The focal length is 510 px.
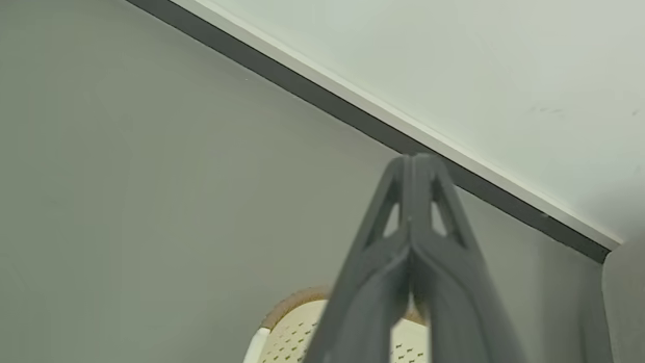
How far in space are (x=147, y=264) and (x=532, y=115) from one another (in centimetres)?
53.7

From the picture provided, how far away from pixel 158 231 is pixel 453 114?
42.7cm

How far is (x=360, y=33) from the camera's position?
26.88 inches

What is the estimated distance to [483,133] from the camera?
2.424ft

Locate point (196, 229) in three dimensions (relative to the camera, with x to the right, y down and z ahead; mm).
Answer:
(-141, 54, 610)

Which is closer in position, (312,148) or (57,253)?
(57,253)

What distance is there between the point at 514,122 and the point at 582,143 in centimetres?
10.9

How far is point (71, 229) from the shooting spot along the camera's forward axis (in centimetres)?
55.3

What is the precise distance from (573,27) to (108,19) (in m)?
0.62

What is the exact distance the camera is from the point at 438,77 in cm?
69.6

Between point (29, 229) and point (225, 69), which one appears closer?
point (29, 229)

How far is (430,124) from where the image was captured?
755 millimetres

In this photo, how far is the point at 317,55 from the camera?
0.72m

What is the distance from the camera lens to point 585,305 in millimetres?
775

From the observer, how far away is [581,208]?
0.79 meters

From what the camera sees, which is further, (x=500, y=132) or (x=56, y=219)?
(x=500, y=132)

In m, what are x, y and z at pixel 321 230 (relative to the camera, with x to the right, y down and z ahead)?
(0.003, 0.064, 0.678)

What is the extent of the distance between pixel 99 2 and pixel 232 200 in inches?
13.29

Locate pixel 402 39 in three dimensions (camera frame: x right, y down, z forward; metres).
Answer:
(0.110, -0.196, 0.671)

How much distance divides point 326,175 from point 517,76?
30.5cm

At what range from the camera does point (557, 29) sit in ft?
1.97
